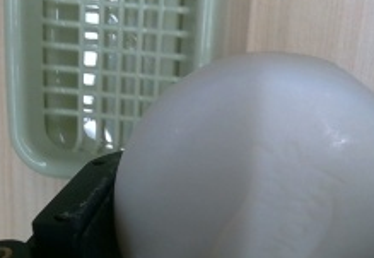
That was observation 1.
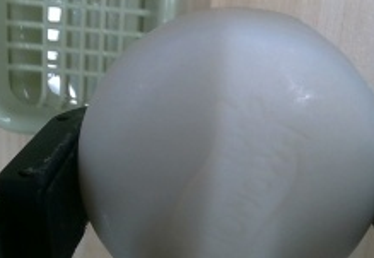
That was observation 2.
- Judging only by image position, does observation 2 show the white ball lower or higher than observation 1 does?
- higher
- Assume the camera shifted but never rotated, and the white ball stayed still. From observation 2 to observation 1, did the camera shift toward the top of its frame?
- yes
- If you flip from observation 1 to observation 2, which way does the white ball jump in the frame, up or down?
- up
